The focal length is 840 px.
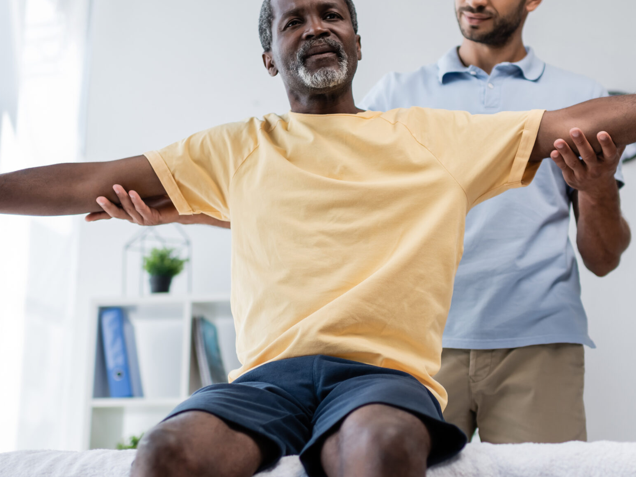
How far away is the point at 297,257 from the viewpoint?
1.28 meters

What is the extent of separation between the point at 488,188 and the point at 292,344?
0.42 metres

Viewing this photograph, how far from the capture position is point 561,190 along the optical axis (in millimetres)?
1764

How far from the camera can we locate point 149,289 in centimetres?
277

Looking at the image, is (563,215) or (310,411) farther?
(563,215)

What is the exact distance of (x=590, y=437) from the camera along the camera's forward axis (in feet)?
7.86

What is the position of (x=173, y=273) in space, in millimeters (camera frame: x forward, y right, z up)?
(2614, -448, -108)

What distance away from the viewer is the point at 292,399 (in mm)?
1159

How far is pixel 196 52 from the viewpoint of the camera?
297cm

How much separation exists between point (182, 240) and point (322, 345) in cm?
171

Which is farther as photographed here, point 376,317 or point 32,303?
point 32,303

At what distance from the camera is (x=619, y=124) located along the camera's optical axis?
4.23 feet

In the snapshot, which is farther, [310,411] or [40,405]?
[40,405]

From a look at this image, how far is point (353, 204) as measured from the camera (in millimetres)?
1312

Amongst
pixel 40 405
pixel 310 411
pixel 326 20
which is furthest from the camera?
pixel 40 405

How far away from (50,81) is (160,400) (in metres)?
1.11

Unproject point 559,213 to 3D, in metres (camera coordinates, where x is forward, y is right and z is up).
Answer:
(1.74, 0.50, 0.05)

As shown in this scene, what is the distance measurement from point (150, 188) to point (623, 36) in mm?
1790

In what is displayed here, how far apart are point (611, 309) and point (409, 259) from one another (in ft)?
4.72

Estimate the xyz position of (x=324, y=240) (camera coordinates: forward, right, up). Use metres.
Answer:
(1.29, 0.01, 0.00)

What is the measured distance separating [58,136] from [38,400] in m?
0.86

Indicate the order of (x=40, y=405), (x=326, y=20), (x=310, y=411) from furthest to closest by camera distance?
(x=40, y=405) > (x=326, y=20) > (x=310, y=411)

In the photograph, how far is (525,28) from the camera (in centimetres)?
269
